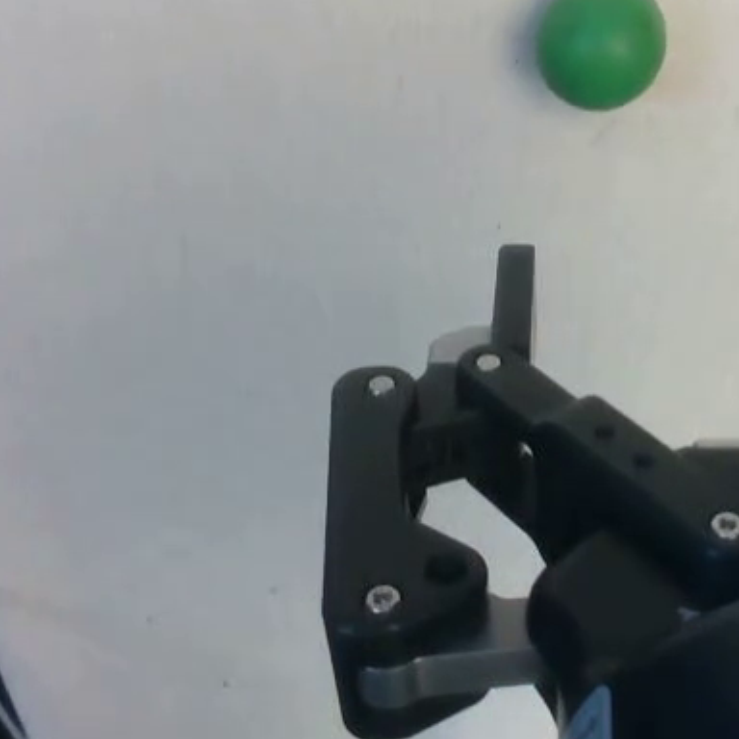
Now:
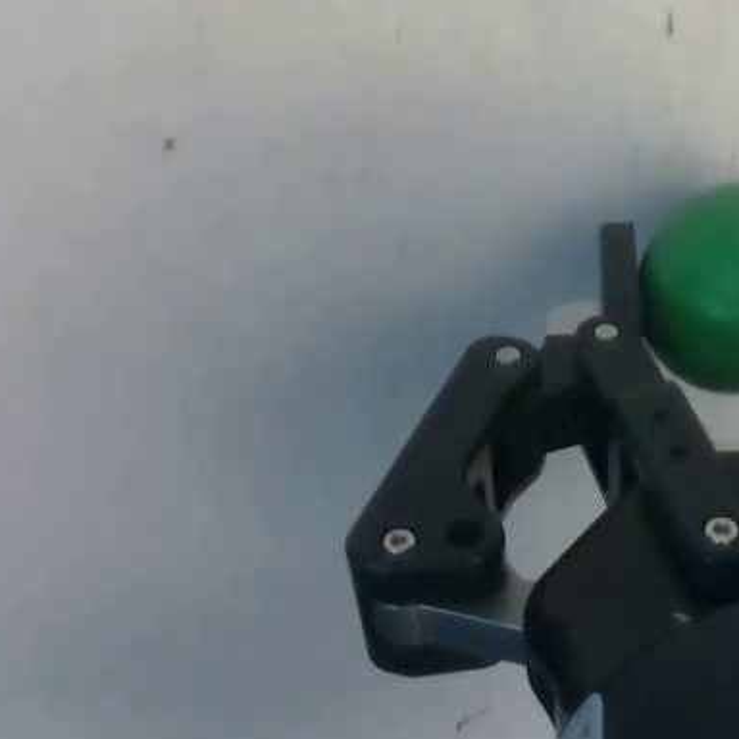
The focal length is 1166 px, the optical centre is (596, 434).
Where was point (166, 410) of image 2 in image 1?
[217, 149]
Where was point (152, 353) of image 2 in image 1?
[213, 102]
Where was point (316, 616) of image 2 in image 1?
[307, 331]
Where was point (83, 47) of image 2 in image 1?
out of view
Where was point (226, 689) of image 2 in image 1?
[234, 388]
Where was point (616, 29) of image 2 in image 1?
out of view
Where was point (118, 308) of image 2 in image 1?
[193, 65]
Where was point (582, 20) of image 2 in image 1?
out of view
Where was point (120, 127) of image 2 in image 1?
out of view
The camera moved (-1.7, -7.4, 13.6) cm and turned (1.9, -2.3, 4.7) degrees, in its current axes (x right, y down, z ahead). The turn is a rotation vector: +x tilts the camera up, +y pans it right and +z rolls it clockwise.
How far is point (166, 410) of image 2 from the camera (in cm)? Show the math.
Match in image 1: (217, 149)
Lens distortion: small
Corrected for the turn = (217, 149) rotated by (-1.9, 2.3, -4.7) degrees = (251, 222)
Parallax in y = 222 - 410 = -188 px
Pixels from centre = 222 - 434 = -212 px
Depth = (focal length * move down - pixels from centre * move ahead) / parallax = (1166 * (-7.4) - (-212) * 13.6) / (-188) = (-8628.4 - (-2883.2)) / (-188) = -5745.2 / (-188) = 30.6 cm
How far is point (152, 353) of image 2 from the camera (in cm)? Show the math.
Match in image 1: (213, 102)
Lens distortion: small
Corrected for the turn = (213, 102) rotated by (-1.9, 2.3, -4.7) degrees = (243, 177)
Parallax in y = 177 - 353 = -176 px
Pixels from centre = 177 - 434 = -257 px
Depth = (focal length * move down - pixels from centre * move ahead) / parallax = (1166 * (-7.4) - (-257) * 13.6) / (-176) = (-8628.4 - (-3495.2)) / (-176) = -5133.2 / (-176) = 29.2 cm
